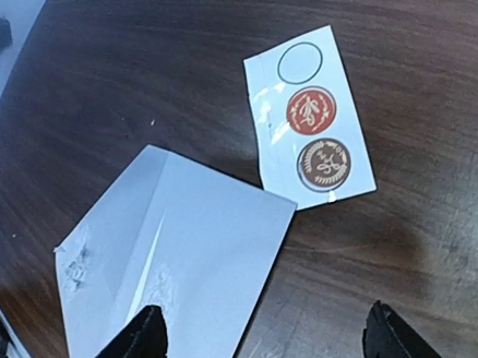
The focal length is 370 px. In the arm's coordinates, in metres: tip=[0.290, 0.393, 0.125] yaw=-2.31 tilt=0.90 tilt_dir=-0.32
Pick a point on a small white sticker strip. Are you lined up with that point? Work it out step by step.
Small white sticker strip: at (313, 156)
Spot straight below the gripper: (360, 295)
Offset right in the picture ≈ -0.022 m
Offset up in the picture ≈ 0.083 m
Picture right, in the arm's axes = (cos(yaw), sin(yaw)) = (cos(-2.31), sin(-2.31)) = (-0.674, -0.739)
Picture up, in the arm's axes = (-sin(yaw), cos(yaw)) = (0.739, -0.674)
Move = offset right × picture right + offset up × picture up = -0.022 × (-0.674, -0.739) + 0.083 × (0.739, -0.674) = (0.076, -0.040) m
Target = tip + move = (0.290, 0.393) + (0.076, -0.040) = (0.366, 0.353) m
Length of the move = √(0.076² + (-0.040)²) = 0.086 m
Lined up (within 0.02 m)? 0.086 ≥ 0.02, so no
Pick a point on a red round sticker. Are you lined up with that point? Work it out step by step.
Red round sticker: at (311, 112)
Spot straight below the gripper: (360, 295)
Offset right in the picture ≈ -0.020 m
Offset up in the picture ≈ 0.111 m
Picture right, in the arm's axes = (cos(yaw), sin(yaw)) = (cos(-2.31), sin(-2.31)) = (-0.674, -0.739)
Picture up, in the arm's axes = (-sin(yaw), cos(yaw)) = (0.739, -0.674)
Move = offset right × picture right + offset up × picture up = -0.020 × (-0.674, -0.739) + 0.111 × (0.739, -0.674) = (0.096, -0.060) m
Target = tip + move = (0.290, 0.393) + (0.096, -0.060) = (0.386, 0.333) m
Length of the move = √(0.096² + (-0.060)²) = 0.113 m
Lined up (within 0.02 m)? 0.113 ≥ 0.02, so no
